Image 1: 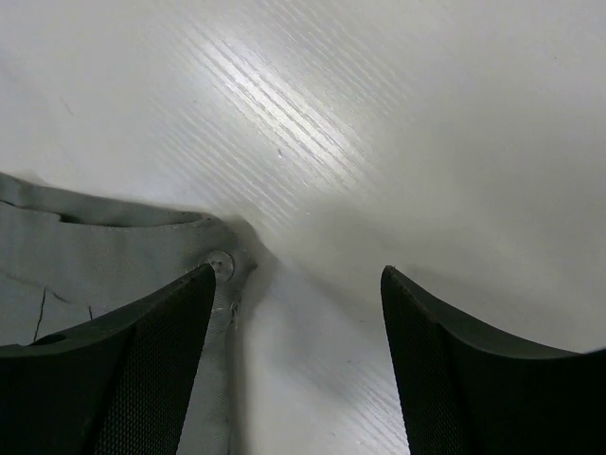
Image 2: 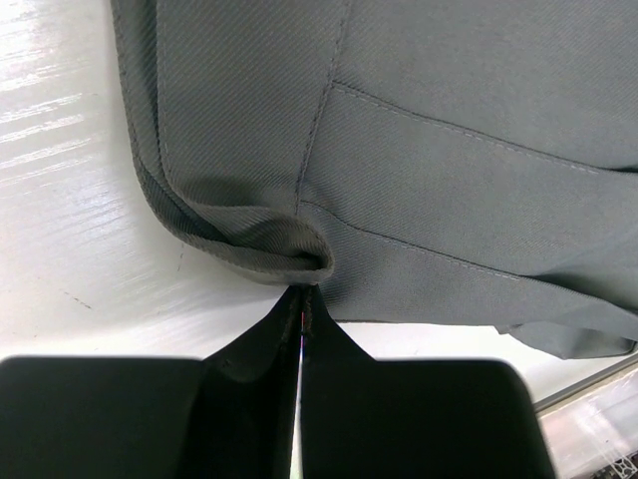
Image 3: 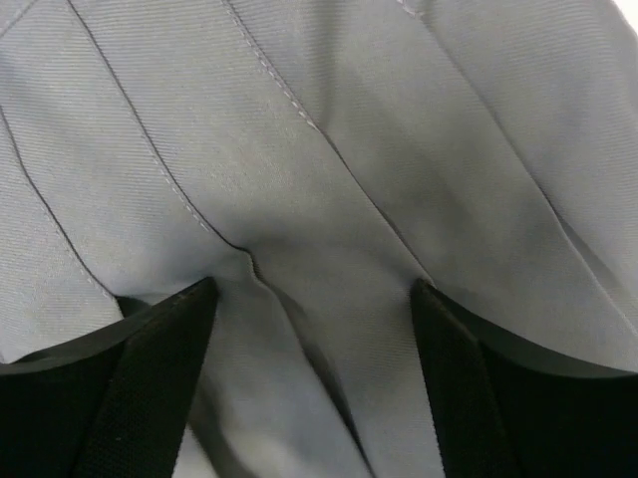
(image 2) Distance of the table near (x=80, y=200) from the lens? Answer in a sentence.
From where the picture was taken, the table near (x=80, y=200) is about 10.3 cm away.
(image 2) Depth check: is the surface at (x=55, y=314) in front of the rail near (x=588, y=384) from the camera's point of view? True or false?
True
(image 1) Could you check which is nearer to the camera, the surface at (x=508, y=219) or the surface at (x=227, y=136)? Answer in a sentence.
Of the surface at (x=508, y=219) and the surface at (x=227, y=136), the one in front from the camera's view is the surface at (x=508, y=219).
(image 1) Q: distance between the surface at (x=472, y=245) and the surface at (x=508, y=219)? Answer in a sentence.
The direct distance between the surface at (x=472, y=245) and the surface at (x=508, y=219) works out to 1.7 cm.
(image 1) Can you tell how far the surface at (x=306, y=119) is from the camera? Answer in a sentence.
The surface at (x=306, y=119) appears at a camera distance of 16.0 cm.
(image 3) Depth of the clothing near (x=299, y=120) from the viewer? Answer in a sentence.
By my estimate, the clothing near (x=299, y=120) is 13.1 cm from the camera.
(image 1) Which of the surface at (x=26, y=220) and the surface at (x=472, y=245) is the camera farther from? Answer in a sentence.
Between the surface at (x=26, y=220) and the surface at (x=472, y=245), the greater distance from the camera belongs to the surface at (x=26, y=220).
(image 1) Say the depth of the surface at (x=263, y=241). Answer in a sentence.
The surface at (x=263, y=241) sits 17.5 cm from the camera.
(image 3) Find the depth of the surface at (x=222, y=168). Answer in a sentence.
The range from the camera to the surface at (x=222, y=168) is 13.3 cm.
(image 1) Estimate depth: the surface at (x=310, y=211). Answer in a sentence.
Seen from the camera, the surface at (x=310, y=211) lies at a depth of 16.7 cm.
